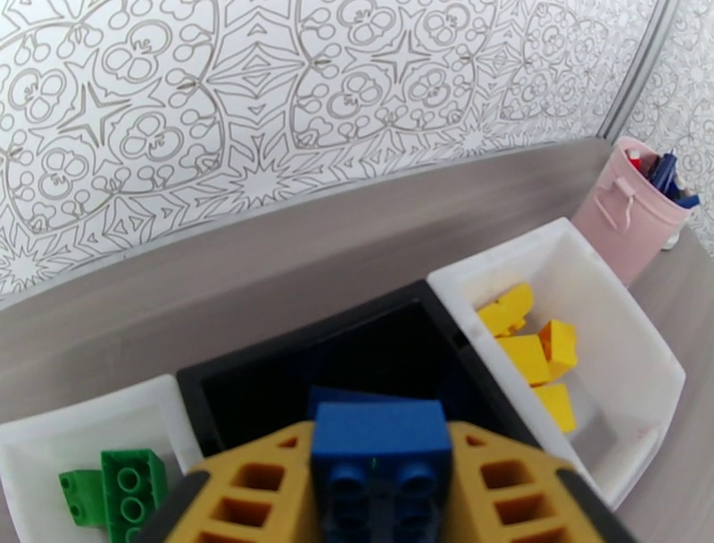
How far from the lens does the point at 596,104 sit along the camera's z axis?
488mm

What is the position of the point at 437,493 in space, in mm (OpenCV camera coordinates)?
(15, 56, 75)

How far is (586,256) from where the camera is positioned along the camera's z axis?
0.686 ft

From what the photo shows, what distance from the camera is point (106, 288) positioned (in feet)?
0.723

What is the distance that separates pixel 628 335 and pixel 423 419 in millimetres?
185

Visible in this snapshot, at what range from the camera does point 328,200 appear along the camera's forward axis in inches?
12.22

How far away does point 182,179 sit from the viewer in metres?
0.258

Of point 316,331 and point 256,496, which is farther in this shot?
point 316,331

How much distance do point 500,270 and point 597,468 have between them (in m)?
0.167

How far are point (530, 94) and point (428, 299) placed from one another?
35.2cm

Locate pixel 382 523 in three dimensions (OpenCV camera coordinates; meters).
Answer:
(0.002, 0.067, 0.076)

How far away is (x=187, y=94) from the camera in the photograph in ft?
0.688

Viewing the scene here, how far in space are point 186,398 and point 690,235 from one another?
633 millimetres

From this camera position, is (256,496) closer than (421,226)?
Yes

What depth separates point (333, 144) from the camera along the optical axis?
0.314m

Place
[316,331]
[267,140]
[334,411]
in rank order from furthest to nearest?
[267,140] > [316,331] > [334,411]

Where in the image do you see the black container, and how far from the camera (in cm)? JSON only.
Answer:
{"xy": [298, 346], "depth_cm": 14.4}

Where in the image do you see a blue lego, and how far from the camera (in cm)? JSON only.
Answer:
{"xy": [379, 468], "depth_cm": 7.1}

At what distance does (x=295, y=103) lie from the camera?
263 millimetres
